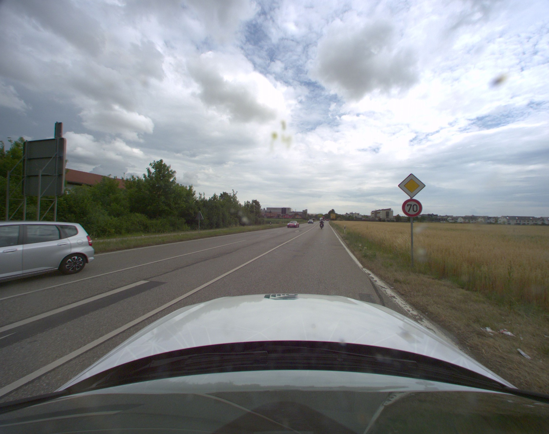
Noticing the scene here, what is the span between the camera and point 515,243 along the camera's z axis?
8.28 m

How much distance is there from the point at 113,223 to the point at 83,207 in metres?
2.67

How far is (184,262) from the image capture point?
23.3 ft

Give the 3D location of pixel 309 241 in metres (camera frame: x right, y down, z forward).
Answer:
(2.18, 1.75, 14.28)

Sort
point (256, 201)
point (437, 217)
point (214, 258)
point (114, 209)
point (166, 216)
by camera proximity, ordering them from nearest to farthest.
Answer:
point (437, 217)
point (214, 258)
point (114, 209)
point (166, 216)
point (256, 201)

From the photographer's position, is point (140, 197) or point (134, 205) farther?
point (134, 205)

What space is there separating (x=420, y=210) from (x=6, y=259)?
35.6 ft

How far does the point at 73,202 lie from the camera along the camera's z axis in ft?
48.5

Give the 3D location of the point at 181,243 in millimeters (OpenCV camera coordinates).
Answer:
(-6021, 1674, 12728)

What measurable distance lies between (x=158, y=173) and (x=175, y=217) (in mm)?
5331

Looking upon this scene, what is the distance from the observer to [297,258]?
7932 mm

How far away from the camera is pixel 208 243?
12.6 metres

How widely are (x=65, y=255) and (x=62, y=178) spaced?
505 centimetres

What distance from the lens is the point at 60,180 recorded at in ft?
28.5

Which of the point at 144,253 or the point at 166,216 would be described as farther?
the point at 166,216

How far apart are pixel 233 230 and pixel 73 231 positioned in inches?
622

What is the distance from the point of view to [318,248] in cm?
1093

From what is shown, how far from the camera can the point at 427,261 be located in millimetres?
6974

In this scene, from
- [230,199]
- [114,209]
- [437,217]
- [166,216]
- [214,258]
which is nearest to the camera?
[437,217]

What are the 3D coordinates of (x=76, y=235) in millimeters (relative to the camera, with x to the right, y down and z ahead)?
(-6526, 628, 6632)

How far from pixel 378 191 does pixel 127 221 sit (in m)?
21.6

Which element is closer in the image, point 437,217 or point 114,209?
point 437,217

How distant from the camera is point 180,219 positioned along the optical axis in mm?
24374
